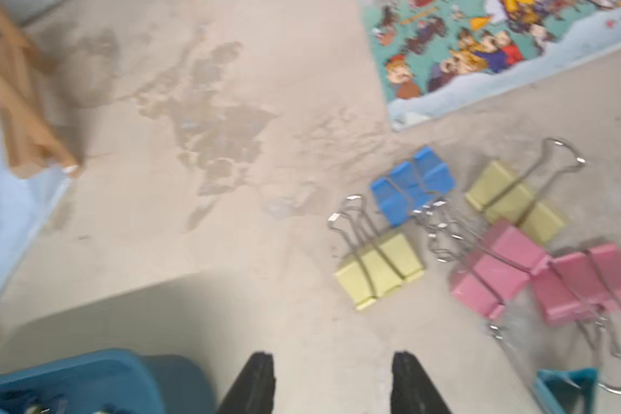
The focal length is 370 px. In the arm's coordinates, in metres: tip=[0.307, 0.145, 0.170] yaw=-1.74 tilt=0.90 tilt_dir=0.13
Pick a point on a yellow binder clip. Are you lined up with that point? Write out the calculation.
Yellow binder clip: at (382, 263)
Spot straight below the gripper: (418, 350)
Gap right in the image ≈ -0.016 m
Gap up in the image ≈ 0.049 m
Image right, in the arm's axes = (cos(yaw), sin(yaw)) = (cos(-1.74), sin(-1.74)) = (-0.168, -0.986)
Image up, in the arm's axes = (-sin(yaw), cos(yaw)) = (0.986, -0.168)
Move = gap right * image right + gap up * image up = -0.016 * (-0.168, -0.986) + 0.049 * (0.986, -0.168) = (0.051, 0.008) m
Target = tip + move = (0.307, 0.145) + (0.051, 0.008) = (0.358, 0.153) m
Length of the move = sqrt(0.051^2 + 0.008^2) = 0.052 m
Lined up (within 0.02 m)? 0.052 >= 0.02, so no
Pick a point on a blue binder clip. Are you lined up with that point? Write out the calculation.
Blue binder clip: at (418, 180)
Spot straight below the gripper: (418, 350)
Gap right in the image ≈ 0.012 m
Gap up in the image ≈ 0.097 m
Image right, in the arm's axes = (cos(yaw), sin(yaw)) = (cos(-1.74), sin(-1.74)) = (-0.168, -0.986)
Image up, in the arm's axes = (-sin(yaw), cos(yaw)) = (0.986, -0.168)
Move = gap right * image right + gap up * image up = 0.012 * (-0.168, -0.986) + 0.097 * (0.986, -0.168) = (0.094, -0.028) m
Target = tip + move = (0.307, 0.145) + (0.094, -0.028) = (0.401, 0.117) m
Length of the move = sqrt(0.094^2 + (-0.028)^2) = 0.098 m
Lined up (within 0.02 m)? 0.098 >= 0.02, so no
